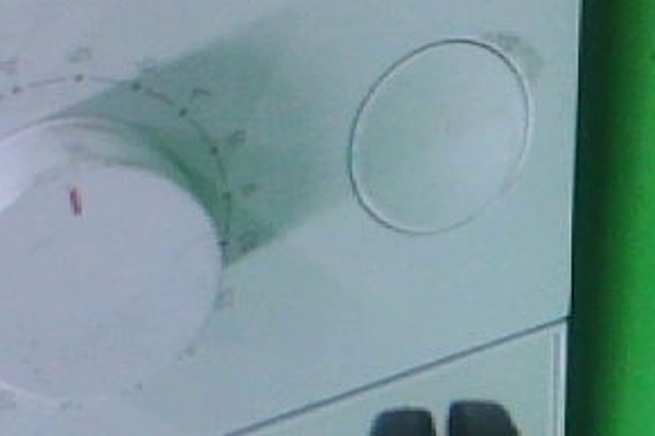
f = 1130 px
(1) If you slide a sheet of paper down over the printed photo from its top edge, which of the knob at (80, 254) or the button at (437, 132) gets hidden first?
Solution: The button
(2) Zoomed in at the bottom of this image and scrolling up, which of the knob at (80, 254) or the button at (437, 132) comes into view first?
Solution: The knob
